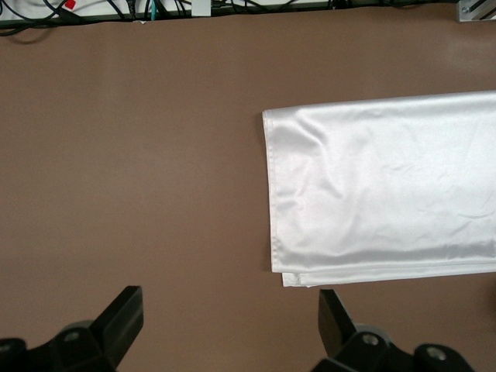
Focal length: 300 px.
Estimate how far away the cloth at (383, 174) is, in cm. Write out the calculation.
Real size ≈ 35.1 cm
Edge pixels: (378, 100), (391, 279)
Size in the image = √((391 − 378)² + (279 − 100)²) = 179 px
Distance = focal length × real size ÷ size in the image = 300 × 35.1 ÷ 179 = 58.8 cm
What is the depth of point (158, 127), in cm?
60.0
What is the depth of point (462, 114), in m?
0.584
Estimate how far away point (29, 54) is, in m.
0.603
